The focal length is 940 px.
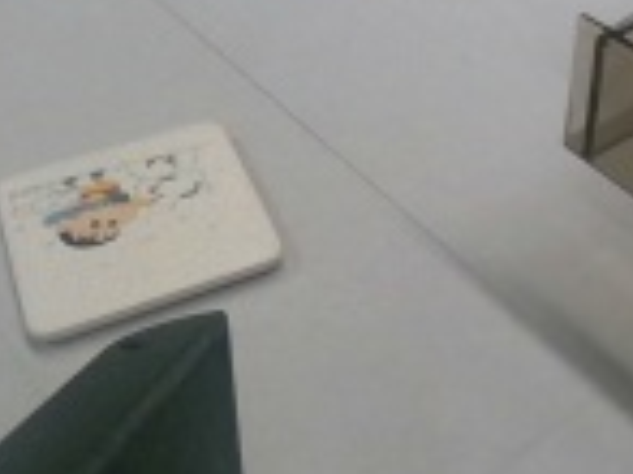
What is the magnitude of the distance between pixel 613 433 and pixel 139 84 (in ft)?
0.565

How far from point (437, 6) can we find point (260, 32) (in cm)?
5.5

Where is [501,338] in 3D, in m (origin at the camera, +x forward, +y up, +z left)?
(0.203, -0.022, -0.041)

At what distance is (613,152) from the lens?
0.177 m

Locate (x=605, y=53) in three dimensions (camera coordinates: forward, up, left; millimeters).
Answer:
(167, 34, -52)

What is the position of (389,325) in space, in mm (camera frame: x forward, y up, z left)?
(210, -20, -17)

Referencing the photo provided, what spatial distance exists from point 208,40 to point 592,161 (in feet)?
0.492

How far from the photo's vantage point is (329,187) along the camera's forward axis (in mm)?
245

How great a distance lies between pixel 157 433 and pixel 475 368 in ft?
0.419

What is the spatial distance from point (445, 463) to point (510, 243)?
0.207 ft

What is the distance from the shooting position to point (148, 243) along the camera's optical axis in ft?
0.749

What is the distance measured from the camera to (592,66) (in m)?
0.171

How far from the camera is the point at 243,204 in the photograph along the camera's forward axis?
0.236 m

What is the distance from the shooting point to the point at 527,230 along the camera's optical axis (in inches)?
8.88

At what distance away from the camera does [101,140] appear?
0.886 feet

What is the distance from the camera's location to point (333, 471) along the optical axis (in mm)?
185

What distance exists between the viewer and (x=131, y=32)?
1.008 feet

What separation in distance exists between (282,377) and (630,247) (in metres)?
0.088
